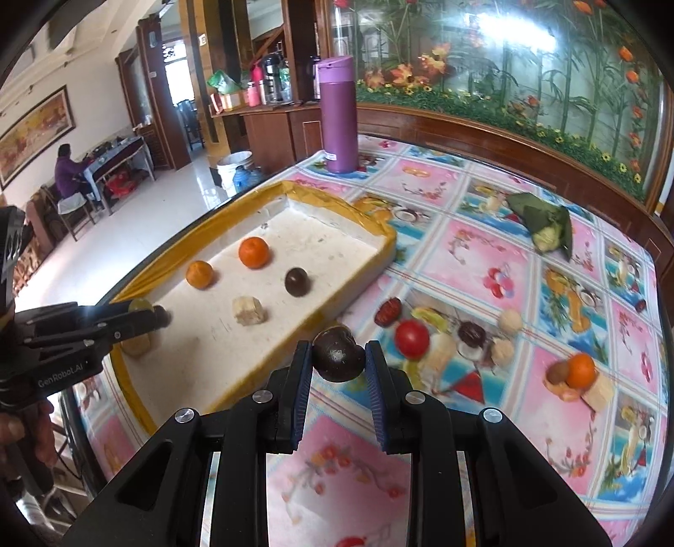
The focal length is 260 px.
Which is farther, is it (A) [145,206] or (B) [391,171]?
(A) [145,206]

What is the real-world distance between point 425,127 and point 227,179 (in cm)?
139.7

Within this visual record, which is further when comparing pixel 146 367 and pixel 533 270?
pixel 533 270

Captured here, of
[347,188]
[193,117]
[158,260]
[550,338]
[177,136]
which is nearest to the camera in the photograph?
[550,338]

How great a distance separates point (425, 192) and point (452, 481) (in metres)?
0.411

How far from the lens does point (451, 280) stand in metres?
0.256

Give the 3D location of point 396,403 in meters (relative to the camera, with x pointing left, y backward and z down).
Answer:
(-0.020, -0.076, 0.040)

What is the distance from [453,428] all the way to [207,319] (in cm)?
24.3

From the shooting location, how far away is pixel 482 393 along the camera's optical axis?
172 mm

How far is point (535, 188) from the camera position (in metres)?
0.356

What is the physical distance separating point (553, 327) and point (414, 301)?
0.540 feet

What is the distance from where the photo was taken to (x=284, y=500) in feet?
0.424

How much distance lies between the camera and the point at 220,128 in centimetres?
168.1

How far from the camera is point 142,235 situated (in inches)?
72.32

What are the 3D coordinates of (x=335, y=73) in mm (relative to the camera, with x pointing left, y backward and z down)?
(-2, -311, -328)

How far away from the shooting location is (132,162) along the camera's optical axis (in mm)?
2748

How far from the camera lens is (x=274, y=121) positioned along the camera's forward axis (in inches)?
50.28

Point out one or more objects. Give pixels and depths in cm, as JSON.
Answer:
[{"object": "dark fruit", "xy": [338, 354], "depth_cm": 11.4}]
